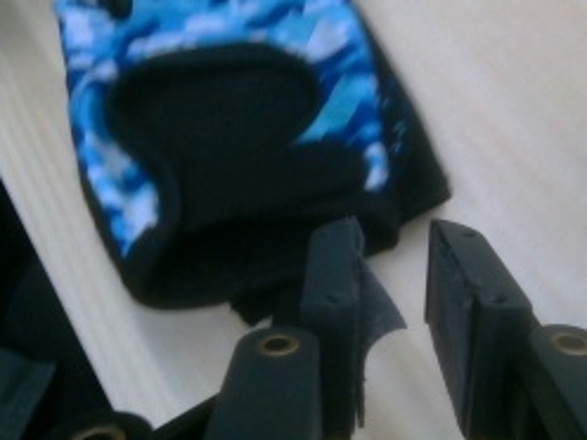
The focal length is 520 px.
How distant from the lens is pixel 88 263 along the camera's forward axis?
0.522 ft

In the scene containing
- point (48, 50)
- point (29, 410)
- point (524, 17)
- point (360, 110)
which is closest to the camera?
point (360, 110)

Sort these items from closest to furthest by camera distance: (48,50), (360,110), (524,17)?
(360,110) → (524,17) → (48,50)

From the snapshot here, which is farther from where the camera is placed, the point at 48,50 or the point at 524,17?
the point at 48,50

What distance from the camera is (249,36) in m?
0.15

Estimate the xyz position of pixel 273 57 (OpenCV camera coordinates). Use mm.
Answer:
(-5, -46, 147)

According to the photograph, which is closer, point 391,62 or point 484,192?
point 484,192

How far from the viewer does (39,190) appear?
0.17 m

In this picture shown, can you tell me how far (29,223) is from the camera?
0.547 ft

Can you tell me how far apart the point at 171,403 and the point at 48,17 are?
147 mm

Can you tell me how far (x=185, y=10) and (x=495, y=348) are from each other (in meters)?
0.14

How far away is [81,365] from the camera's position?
247 millimetres

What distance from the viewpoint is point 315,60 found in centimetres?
14.5

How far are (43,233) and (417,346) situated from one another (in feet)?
0.38

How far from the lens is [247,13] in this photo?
155 millimetres

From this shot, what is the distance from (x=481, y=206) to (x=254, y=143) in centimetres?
6.7

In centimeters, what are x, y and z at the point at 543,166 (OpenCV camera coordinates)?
(7.4, -1.6, 14.5)

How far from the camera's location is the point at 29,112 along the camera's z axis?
0.601 ft

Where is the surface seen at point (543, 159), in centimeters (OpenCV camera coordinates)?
(7.4, -1.8, 14.6)

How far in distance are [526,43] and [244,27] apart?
0.294 ft

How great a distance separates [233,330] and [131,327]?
31 millimetres

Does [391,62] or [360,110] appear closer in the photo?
[360,110]

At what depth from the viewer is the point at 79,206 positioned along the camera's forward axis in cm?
16.6
